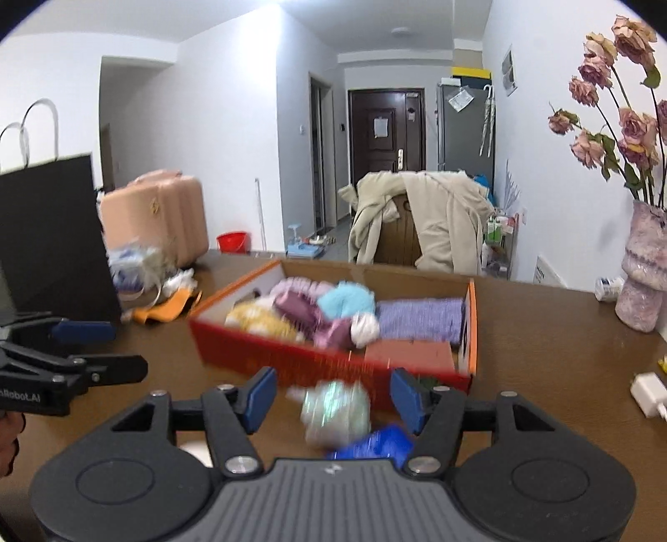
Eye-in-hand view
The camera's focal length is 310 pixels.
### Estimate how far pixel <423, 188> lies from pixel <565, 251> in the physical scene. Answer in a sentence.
A string stretched from pixel <565, 251> to pixel <423, 188> would measure 63 cm.

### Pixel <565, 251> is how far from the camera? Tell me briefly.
The photo places pixel <565, 251> at a depth of 96 cm.

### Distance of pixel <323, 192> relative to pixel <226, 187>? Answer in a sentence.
Pixel <323, 192> lies at a distance from pixel <226, 187> of about 145 cm.

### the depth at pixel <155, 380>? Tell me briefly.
Pixel <155, 380> appears at a camera distance of 35 cm.

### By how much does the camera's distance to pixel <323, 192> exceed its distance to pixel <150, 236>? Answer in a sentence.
The additional distance from the camera to pixel <323, 192>, beyond pixel <150, 236>, is 334 cm.

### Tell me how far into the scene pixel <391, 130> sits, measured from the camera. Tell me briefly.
Measured from the camera, pixel <391, 130> is 414 cm away.

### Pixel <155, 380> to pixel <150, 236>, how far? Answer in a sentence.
Pixel <150, 236> lies at a distance from pixel <155, 380> of about 44 cm.

